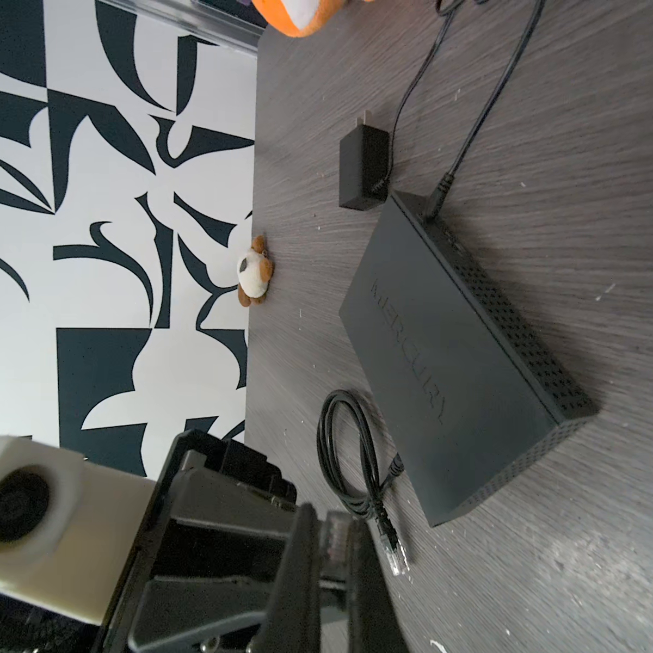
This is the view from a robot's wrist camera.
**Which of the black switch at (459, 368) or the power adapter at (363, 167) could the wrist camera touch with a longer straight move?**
the power adapter

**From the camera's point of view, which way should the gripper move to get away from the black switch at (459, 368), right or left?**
left

